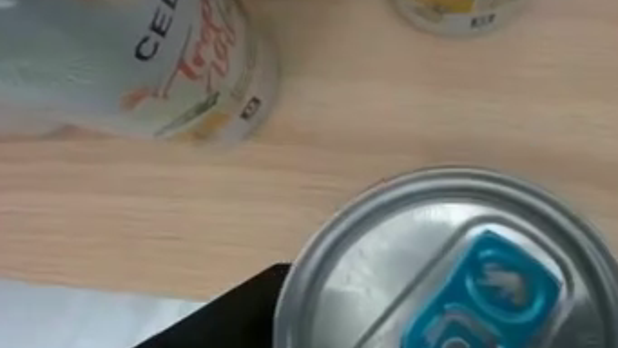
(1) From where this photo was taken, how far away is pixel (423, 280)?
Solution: The camera is 0.081 m from pixel (423, 280).
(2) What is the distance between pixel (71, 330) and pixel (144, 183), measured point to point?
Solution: Around 0.097 m.
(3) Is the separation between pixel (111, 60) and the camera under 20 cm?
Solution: Yes
